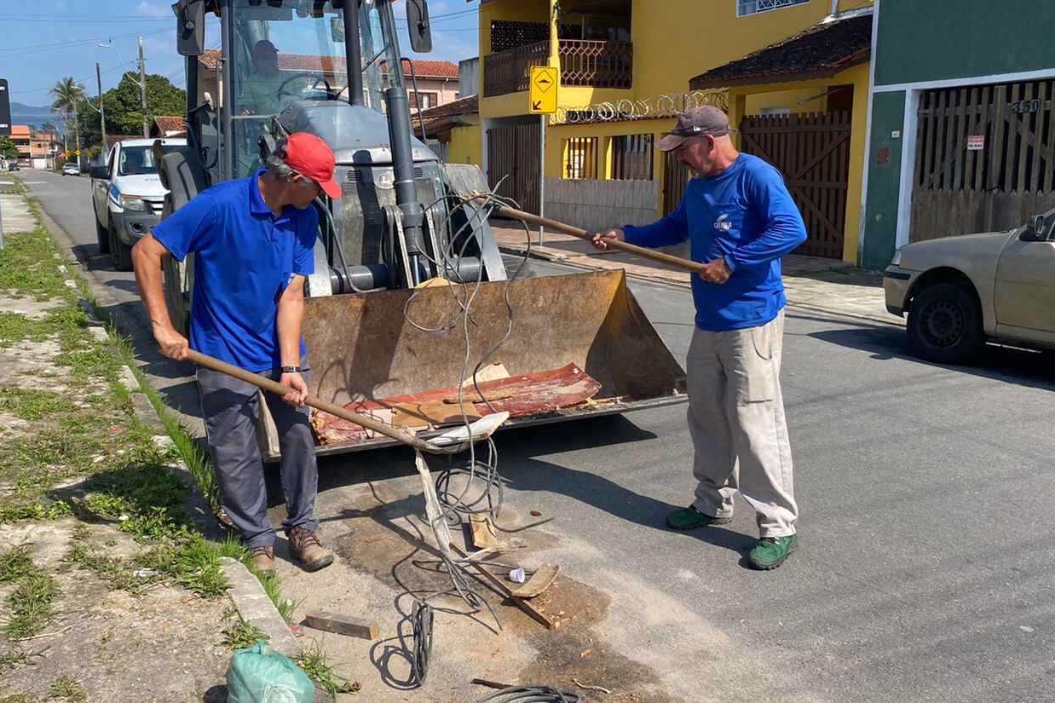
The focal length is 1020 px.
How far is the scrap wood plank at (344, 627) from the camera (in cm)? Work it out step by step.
Endpoints: (301, 619), (379, 633)
Physical size ~ 31.5 cm
Size in pixels = sqrt((379 - 301)**2 + (633 - 619)**2) = 79 px
Depth = focal length * physical size / size in pixels = 1020 * 31.5 / 79 = 406.7 cm
